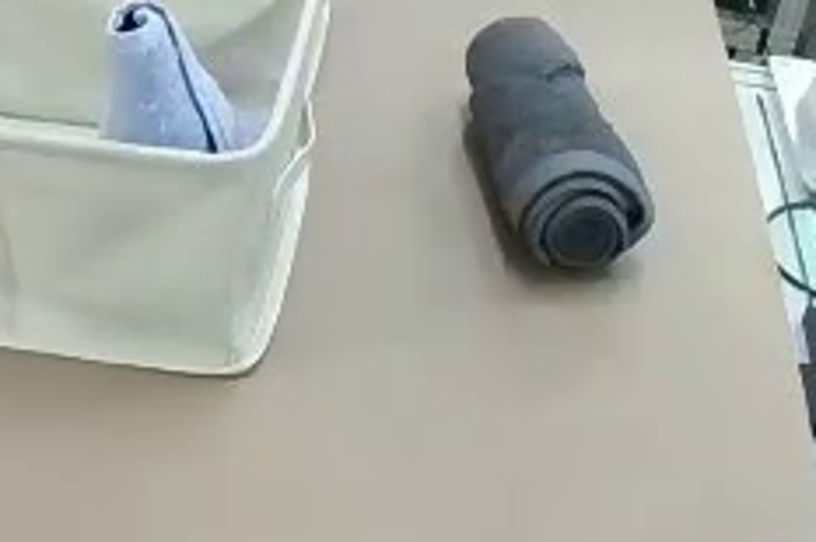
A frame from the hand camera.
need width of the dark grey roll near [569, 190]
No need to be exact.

83 millimeters

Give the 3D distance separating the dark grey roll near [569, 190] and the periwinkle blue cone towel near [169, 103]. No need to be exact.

245 millimeters

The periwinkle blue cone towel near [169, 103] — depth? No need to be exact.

594 millimeters

